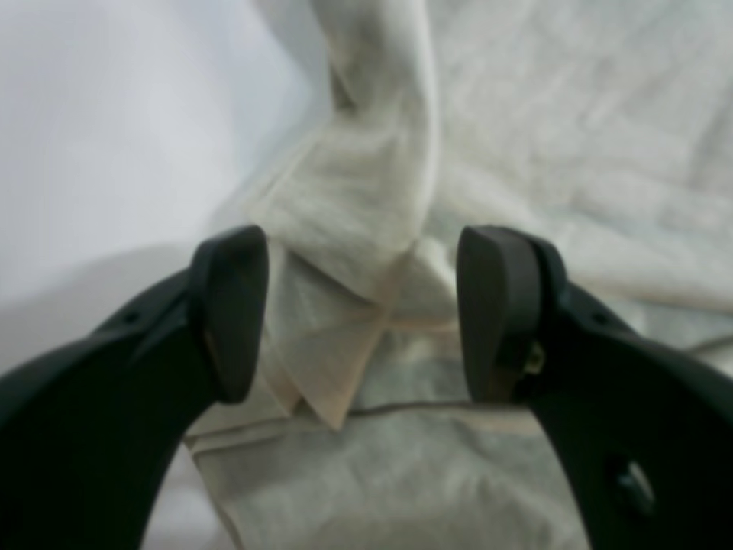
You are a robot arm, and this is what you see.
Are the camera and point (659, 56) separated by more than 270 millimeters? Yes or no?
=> no
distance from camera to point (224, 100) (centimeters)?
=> Point (224, 100) sits about 13.4 centimeters away.
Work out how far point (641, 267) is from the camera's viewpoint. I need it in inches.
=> The depth is 5.1 inches.
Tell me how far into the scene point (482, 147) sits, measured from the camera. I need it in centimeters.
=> Looks like 12.9 centimeters.
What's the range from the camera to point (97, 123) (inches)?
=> 5.6 inches.
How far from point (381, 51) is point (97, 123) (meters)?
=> approx 0.099 meters
